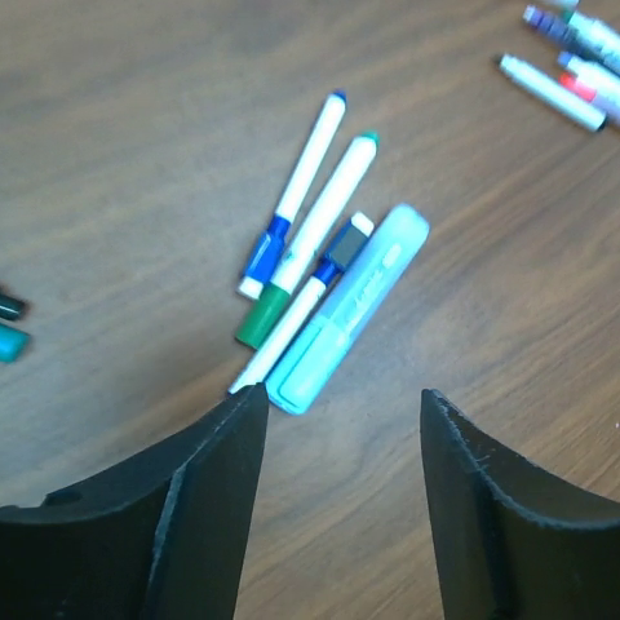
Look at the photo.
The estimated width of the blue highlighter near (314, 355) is 2 cm.
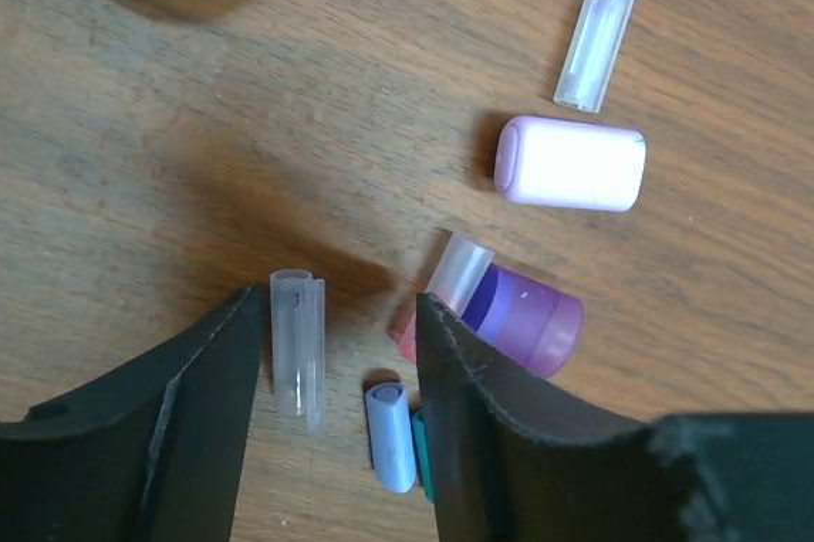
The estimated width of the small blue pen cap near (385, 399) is 1 cm.
